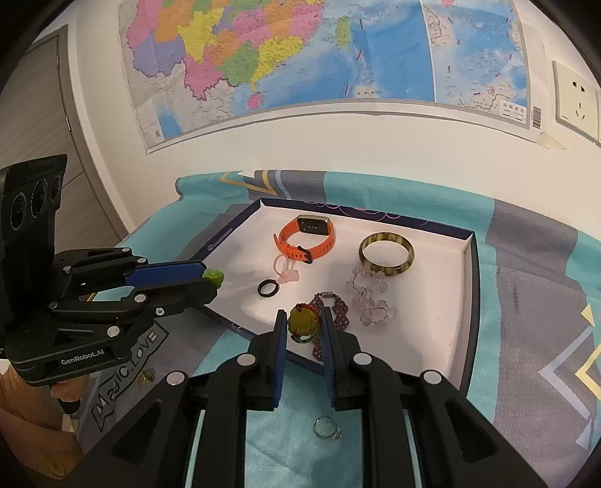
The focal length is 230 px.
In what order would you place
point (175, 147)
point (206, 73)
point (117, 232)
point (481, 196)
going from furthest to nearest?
point (117, 232) > point (175, 147) > point (206, 73) > point (481, 196)

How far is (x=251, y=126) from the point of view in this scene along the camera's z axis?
354 millimetres

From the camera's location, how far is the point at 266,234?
0.311 m

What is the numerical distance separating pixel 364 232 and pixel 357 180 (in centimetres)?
9.0

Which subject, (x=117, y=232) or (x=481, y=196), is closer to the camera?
(x=481, y=196)

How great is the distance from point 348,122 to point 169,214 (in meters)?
0.421

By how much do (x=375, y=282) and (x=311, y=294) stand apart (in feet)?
0.207

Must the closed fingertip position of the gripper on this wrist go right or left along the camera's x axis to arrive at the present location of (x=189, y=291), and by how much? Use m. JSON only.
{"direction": "left", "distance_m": 0.069}

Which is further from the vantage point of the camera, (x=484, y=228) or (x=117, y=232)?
(x=117, y=232)

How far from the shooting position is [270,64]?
0.837ft

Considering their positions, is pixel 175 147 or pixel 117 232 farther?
pixel 117 232

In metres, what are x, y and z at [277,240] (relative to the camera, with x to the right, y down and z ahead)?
(-0.030, -0.022, 0.271)

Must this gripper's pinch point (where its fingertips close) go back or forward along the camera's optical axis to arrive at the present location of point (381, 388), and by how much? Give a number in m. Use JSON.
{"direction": "back", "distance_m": 0.067}

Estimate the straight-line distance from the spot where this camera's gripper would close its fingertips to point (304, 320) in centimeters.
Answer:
1.1

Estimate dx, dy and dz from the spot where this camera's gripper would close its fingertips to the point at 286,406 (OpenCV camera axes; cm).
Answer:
(-1.3, 7.4, 1.9)

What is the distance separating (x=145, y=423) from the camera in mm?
44

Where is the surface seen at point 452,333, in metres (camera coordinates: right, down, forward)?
(0.129, 0.063, 0.160)

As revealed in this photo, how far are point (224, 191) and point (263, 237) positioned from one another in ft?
0.725

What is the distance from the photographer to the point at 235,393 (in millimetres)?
61

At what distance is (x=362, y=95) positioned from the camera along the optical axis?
23.8cm

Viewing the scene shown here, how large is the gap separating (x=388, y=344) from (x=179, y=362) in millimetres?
195

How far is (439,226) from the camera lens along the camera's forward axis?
0.221 m

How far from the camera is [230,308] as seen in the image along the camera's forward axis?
229 millimetres

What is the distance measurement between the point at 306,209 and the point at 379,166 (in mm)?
123

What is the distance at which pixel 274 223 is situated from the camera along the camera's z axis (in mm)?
326

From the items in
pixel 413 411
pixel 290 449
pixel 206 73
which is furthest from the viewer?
pixel 206 73

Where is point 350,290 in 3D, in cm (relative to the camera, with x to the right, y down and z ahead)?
(4.7, 3.0, 21.7)
